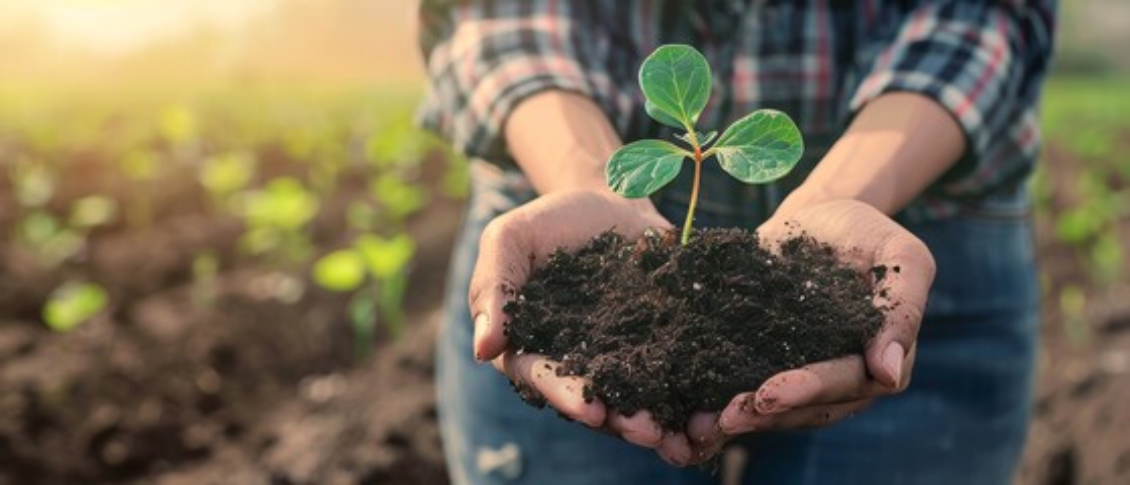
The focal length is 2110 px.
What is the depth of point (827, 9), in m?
1.220
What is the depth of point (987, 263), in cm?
124.4
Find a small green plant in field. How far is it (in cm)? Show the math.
Position in the image: (682, 110)
Edge pixels: (617, 150), (803, 152)
Span in the image = √((803 - 617)² + (152 - 150)²) = 186 px
Actual span ≈ 8.2 cm
Depth = focal length · actual span / span in the image = 2110 · 8.2 / 186 = 93.0 cm
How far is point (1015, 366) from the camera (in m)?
1.296
